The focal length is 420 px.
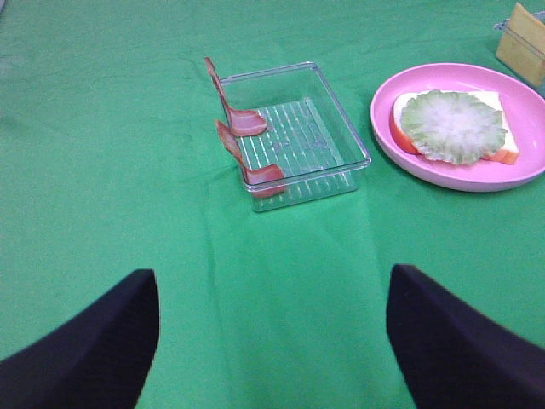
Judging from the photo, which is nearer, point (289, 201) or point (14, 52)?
point (289, 201)

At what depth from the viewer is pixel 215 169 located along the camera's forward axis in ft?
1.622

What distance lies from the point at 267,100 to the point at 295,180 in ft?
0.614

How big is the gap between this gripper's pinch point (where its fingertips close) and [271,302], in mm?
272

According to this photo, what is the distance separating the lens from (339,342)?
35.7cm

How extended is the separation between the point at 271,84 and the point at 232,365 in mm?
349

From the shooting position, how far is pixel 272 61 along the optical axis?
637 mm

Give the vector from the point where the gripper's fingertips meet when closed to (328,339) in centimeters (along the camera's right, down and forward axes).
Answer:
(4.9, 9.9, 23.8)

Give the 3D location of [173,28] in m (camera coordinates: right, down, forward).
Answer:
(-0.164, -0.265, 0.711)

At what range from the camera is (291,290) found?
389mm

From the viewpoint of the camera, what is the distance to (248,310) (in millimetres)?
378

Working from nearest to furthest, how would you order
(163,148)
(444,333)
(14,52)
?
(444,333) < (163,148) < (14,52)

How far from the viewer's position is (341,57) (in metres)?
0.636

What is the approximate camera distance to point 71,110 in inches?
22.73

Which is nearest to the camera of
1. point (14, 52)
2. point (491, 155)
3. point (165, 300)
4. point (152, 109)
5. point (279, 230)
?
point (165, 300)

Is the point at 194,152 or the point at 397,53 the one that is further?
the point at 397,53

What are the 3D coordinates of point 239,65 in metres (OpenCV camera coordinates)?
(-0.047, -0.182, 0.634)

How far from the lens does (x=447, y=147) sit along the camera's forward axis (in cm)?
46.9

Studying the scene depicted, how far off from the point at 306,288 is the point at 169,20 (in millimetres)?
550

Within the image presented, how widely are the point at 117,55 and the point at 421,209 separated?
0.509 metres

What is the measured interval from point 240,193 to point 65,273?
0.626 feet

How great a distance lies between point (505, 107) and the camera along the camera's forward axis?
52.6 centimetres

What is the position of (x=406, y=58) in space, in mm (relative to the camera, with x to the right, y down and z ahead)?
(201, -189, 626)

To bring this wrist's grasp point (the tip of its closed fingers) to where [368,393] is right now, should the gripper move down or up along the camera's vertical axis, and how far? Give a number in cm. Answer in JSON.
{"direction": "down", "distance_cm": 13.0}

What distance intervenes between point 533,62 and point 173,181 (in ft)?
1.599

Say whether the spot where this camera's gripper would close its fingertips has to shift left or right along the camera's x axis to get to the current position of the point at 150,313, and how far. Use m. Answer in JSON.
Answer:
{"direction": "left", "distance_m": 0.032}

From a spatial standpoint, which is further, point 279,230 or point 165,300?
point 279,230
